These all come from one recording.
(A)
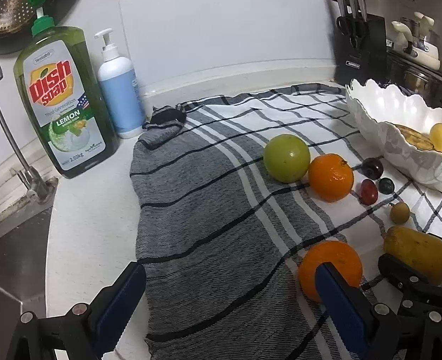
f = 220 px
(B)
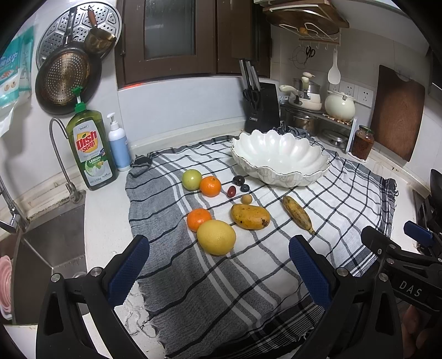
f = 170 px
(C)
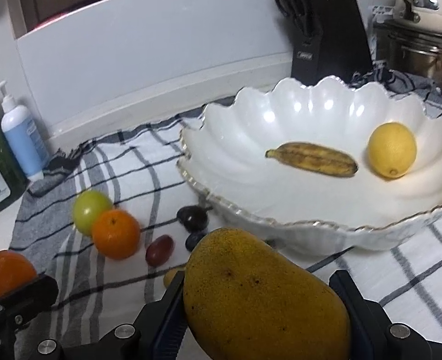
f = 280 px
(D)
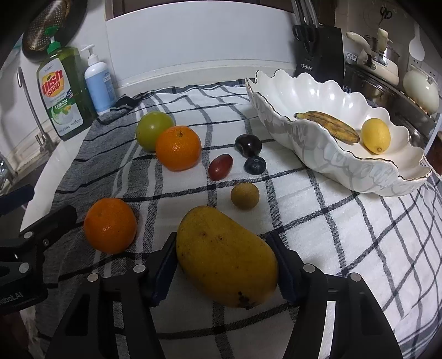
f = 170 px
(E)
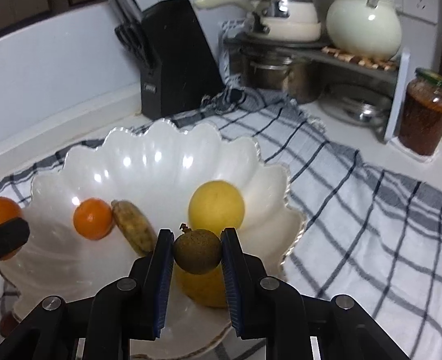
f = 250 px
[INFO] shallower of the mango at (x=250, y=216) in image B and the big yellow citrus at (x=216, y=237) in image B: the big yellow citrus
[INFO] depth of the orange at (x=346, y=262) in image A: 11 centimetres
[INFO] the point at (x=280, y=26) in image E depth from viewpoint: 42 centimetres
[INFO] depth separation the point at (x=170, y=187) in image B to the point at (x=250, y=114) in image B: 27 centimetres
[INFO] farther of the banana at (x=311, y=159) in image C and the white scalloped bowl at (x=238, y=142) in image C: the white scalloped bowl
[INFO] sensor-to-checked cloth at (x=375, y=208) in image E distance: 27 centimetres
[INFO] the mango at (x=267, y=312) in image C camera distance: 8 centimetres
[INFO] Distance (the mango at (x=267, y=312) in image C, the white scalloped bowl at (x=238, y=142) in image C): 27 centimetres
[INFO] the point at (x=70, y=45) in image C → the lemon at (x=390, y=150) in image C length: 51 centimetres
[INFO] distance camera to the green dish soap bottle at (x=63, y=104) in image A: 22 centimetres
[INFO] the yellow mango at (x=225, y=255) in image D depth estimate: 8 centimetres
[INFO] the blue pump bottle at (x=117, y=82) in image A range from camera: 27 centimetres
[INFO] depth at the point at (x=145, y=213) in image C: 30 centimetres
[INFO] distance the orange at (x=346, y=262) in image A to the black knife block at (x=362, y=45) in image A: 54 centimetres
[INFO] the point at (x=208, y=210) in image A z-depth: 20 centimetres
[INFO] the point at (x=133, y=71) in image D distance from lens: 31 centimetres
